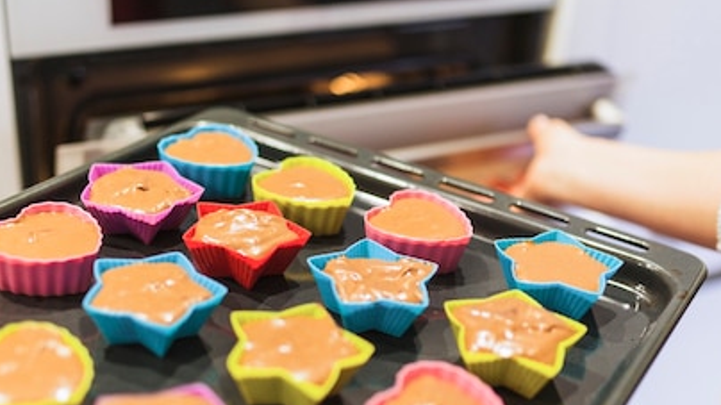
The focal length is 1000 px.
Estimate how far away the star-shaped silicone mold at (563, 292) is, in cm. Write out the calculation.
Edge pixels: (495, 240), (603, 294)
True size ≈ 8.1 cm
Size in pixels = √((603 - 495)² + (294 - 240)²) = 121 px
Depth = focal length × true size / size in pixels = 1000 × 8.1 / 121 = 66.9 cm
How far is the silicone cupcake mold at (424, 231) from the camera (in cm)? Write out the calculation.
Edge pixels: (370, 210), (463, 254)
True size ≈ 7.3 cm
Size in pixels = √((463 - 370)² + (254 - 210)²) = 103 px
Depth = focal length × true size / size in pixels = 1000 × 7.3 / 103 = 70.9 cm
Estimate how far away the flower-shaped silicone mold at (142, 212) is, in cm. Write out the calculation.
Edge pixels: (81, 195), (202, 195)
True size ≈ 8.5 cm
Size in pixels = 202 - 81 = 121 px
Depth = focal length × true size / size in pixels = 1000 × 8.5 / 121 = 70.2 cm
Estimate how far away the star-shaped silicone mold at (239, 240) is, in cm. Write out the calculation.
Edge pixels: (182, 238), (310, 238)
True size ≈ 8.5 cm
Size in pixels = 310 - 182 = 128 px
Depth = focal length × true size / size in pixels = 1000 × 8.5 / 128 = 66.4 cm
